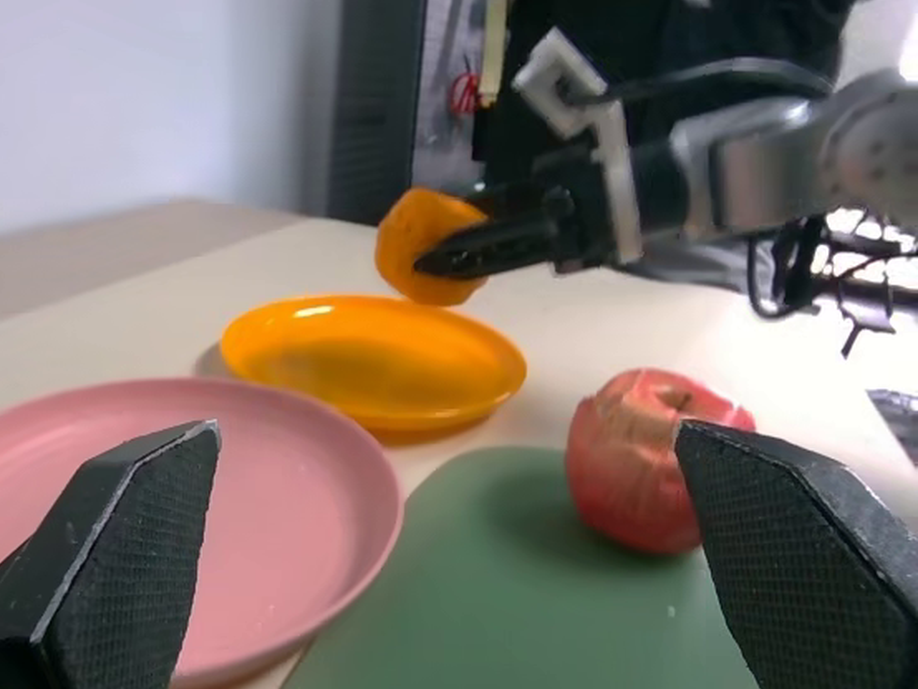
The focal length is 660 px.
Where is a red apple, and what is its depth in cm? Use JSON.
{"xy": [622, 466], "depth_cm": 25.6}
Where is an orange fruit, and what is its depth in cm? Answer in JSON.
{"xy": [423, 217], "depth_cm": 35.1}
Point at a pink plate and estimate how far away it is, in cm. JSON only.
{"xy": [305, 515], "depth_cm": 28.0}
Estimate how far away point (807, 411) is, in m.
0.447
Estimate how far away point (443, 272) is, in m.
0.358
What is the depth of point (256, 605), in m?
0.232
